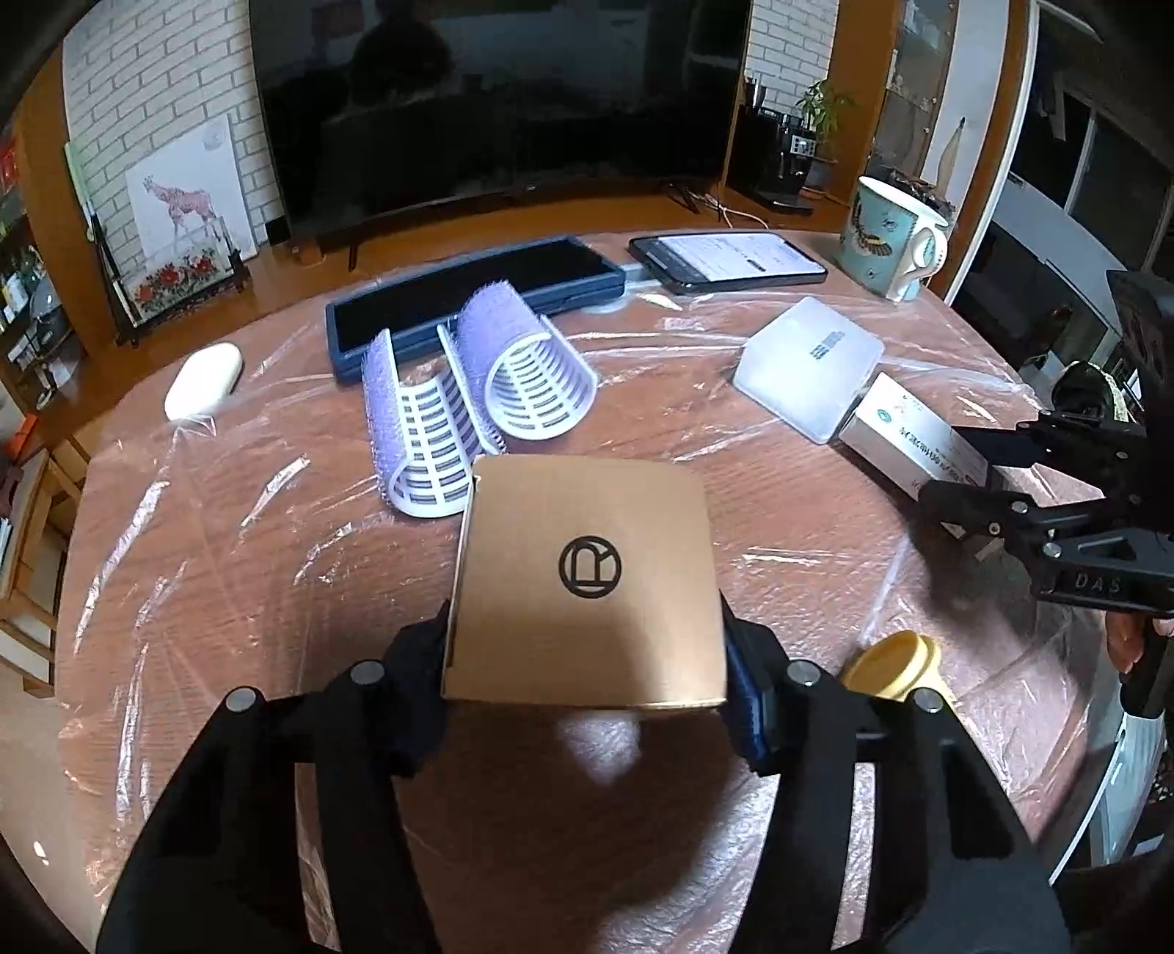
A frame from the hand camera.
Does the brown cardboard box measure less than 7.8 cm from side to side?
yes

